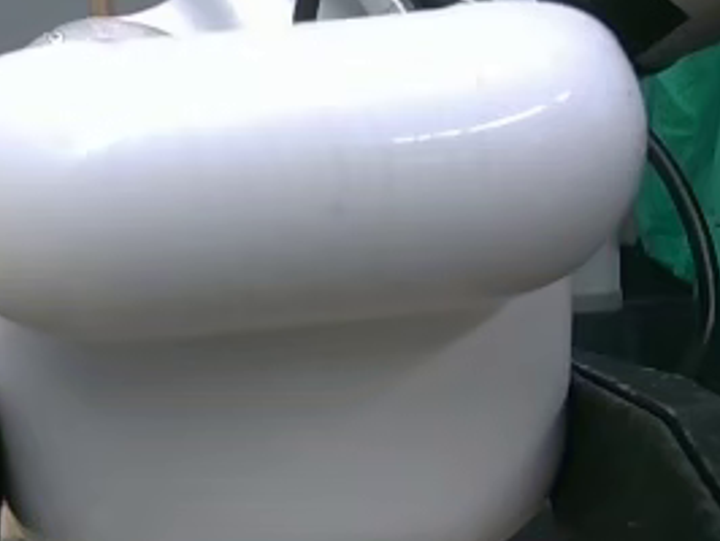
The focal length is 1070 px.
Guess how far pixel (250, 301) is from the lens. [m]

0.075 m

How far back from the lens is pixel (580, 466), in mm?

97 mm

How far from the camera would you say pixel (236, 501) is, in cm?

9.0 cm

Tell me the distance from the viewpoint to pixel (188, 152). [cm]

7.1 cm

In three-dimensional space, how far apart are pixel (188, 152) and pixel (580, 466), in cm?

4.7 cm

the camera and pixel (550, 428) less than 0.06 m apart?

No

